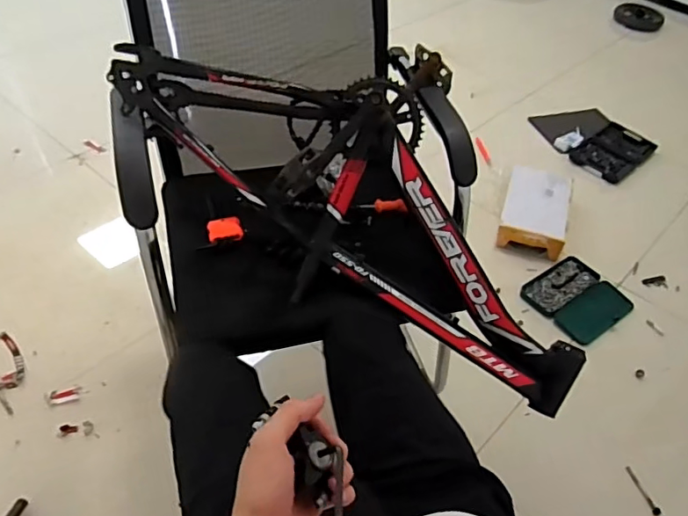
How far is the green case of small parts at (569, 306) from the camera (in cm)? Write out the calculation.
Opposite edges: (542, 272), (611, 328)
Physical size ≈ 25.8 cm
Size in the image = sqrt((611 - 542)^2 + (328 - 272)^2) = 89 px
Focal length ≈ 550 px
Depth = focal length * physical size / size in the image = 550 * 25.8 / 89 = 159.4 cm
